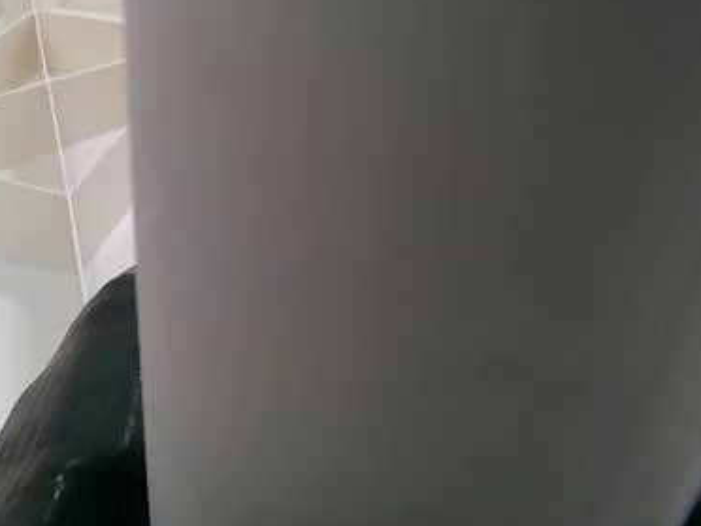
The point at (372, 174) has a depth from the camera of 0.053 metres.
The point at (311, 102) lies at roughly 0.052 metres from the camera.
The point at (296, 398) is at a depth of 0.063 metres.
